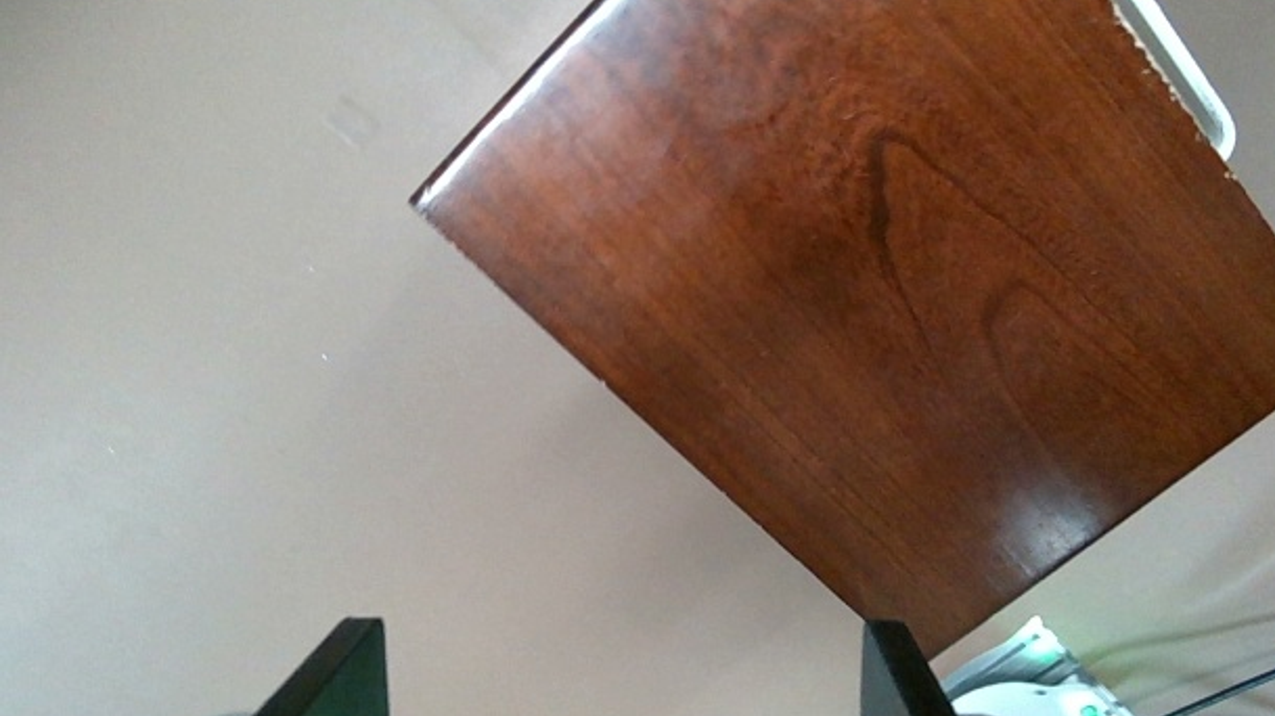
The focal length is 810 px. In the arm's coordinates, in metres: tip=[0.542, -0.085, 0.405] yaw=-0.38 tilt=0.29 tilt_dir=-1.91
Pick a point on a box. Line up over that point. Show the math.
Box: pixel (901, 233)
Going straight down, the gripper lands at: (646, 319)
Gap right in the picture ≈ 0.108 m
Gap up in the picture ≈ 0.034 m
Picture right, in the arm's axes = (cos(yaw), sin(yaw)) = (cos(-0.38), sin(-0.38)) = (0.929, -0.371)
Picture up, in the arm's axes = (-sin(yaw), cos(yaw)) = (0.371, 0.929)
Move = gap right × picture right + gap up × picture up = 0.108 × (0.929, -0.371) + 0.034 × (0.371, 0.929) = (0.113, -0.008) m
Target = tip + move = (0.542, -0.085) + (0.113, -0.008) = (0.655, -0.093) m
Distance to move = √(0.113² + (-0.008)²) = 0.113 m
Lined up before the move (within 0.02 m)? 0.113 ≥ 0.02, so no
